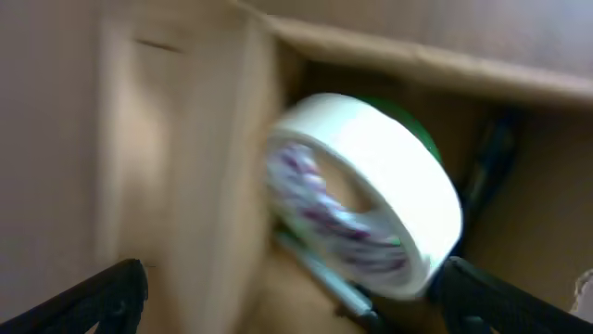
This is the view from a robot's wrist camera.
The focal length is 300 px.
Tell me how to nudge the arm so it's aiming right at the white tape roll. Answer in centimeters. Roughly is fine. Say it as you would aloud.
Right by one centimetre, then up by four centimetres

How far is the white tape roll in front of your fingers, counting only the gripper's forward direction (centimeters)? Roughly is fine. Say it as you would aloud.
Four centimetres

